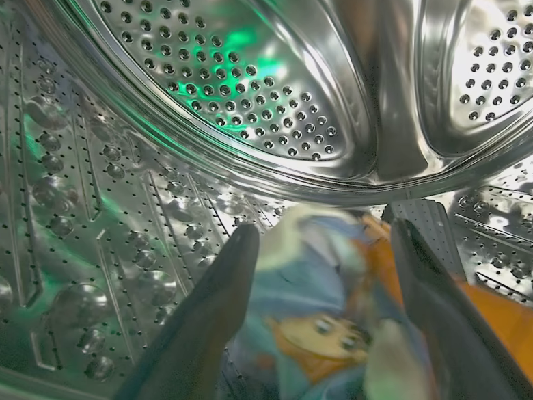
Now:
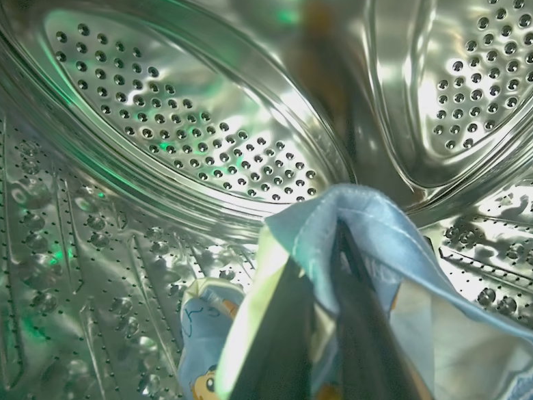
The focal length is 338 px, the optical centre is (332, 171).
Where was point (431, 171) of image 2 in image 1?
[452, 141]
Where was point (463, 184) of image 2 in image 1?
[481, 156]
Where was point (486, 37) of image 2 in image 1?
[527, 9]
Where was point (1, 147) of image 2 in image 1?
[18, 59]
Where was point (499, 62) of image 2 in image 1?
out of view
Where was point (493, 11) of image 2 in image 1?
out of view
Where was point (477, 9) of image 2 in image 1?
out of view
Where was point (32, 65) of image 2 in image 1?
out of view
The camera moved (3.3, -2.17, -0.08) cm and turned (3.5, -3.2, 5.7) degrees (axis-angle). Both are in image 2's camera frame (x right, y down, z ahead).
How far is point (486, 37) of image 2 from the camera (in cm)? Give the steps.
In image 1: (527, 9)
Lens distortion: small
Without the rotation = (527, 9) rotated by (-3.5, 3.2, -5.7) degrees = (530, 10)
Disparity in x = 530 - 486 = 44 px
Pixels from centre = 530 - 332 = 198 px
Depth = (focal length × move right - pixels from centre × move ahead) / disparity = (338 × 3.3 - 198 × (-0.08)) / 44 = (1115.4 - (-15.84)) / 44 = 1131.24 / 44 = 25.7 cm
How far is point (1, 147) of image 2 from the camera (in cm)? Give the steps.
In image 1: (18, 59)
Lens distortion: too large to triangulate
Estimated depth ≈ 23.4 cm
